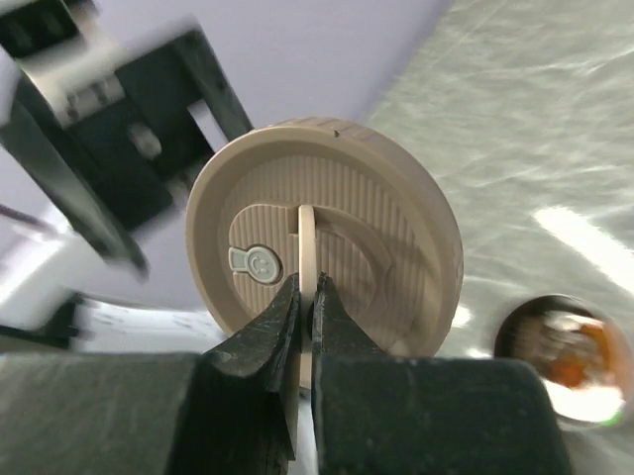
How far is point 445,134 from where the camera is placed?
1.962 ft

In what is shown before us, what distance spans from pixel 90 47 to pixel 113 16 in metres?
0.42

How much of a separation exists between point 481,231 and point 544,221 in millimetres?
76

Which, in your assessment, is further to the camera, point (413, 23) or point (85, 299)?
point (413, 23)

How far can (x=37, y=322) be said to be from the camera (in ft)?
1.47

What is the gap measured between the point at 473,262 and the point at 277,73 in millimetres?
464

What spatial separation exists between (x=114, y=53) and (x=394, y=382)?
0.916 feet

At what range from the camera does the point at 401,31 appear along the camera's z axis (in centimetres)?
71.3

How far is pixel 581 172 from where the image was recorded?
1.411 feet

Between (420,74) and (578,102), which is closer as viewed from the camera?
(578,102)

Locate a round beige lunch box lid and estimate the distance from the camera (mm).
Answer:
[396,228], 135 mm

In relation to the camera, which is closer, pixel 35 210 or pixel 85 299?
pixel 85 299

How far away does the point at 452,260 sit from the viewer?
0.13m

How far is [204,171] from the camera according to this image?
152 mm

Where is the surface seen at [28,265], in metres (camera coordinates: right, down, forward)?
(-0.308, 0.032, 0.400)

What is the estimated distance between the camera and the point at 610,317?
368 mm

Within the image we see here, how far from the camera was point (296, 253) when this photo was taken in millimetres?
152

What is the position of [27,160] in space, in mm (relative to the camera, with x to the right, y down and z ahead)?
(-167, -42, 217)
